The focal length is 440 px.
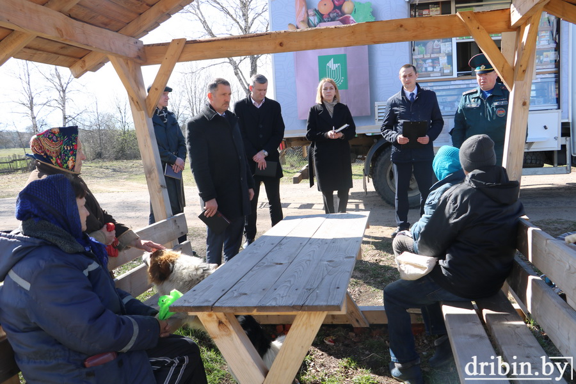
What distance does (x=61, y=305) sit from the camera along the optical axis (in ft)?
5.32

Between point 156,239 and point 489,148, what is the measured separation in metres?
2.50

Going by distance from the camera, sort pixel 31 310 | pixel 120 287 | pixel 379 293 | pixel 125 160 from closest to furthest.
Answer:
pixel 31 310 < pixel 120 287 < pixel 379 293 < pixel 125 160

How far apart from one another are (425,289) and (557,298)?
0.68m

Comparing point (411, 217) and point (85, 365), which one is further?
point (411, 217)

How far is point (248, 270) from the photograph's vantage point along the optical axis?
2.50 metres

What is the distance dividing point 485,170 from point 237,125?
229 centimetres

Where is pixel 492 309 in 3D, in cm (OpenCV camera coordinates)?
(114, 65, 245)

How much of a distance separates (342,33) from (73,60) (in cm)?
261

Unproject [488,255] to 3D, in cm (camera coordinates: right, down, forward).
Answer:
(108, 34, 237)

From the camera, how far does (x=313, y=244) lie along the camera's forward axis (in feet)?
9.88

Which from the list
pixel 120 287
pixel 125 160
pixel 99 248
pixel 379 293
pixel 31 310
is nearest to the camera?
pixel 31 310

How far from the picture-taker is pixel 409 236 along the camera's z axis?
9.79 ft

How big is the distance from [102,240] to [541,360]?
242 centimetres

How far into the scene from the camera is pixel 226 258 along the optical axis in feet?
13.3

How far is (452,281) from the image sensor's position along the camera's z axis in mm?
2426

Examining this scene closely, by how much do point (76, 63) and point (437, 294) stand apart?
12.8ft

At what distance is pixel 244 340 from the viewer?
6.96 feet

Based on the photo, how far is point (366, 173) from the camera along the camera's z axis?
704 cm

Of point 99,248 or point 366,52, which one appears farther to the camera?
point 366,52

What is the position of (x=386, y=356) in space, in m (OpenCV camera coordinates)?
(0.66, 1.10, 2.95)

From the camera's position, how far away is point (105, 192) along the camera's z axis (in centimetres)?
1210
